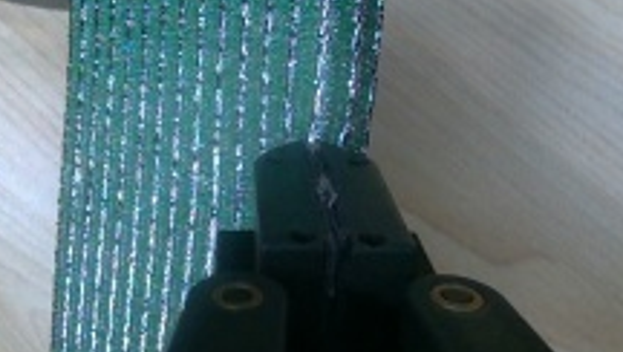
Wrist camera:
depth reading for the spot at pixel (416, 44) (inches)	8.4
est. distance the spot at pixel (119, 93) to the spot at pixel (151, 304) (inches)	2.1
the spot at pixel (119, 93) range from camera (inches)	6.0
direct distance the spot at pixel (517, 99)–the spot at pixel (549, 85) (inches)	0.4
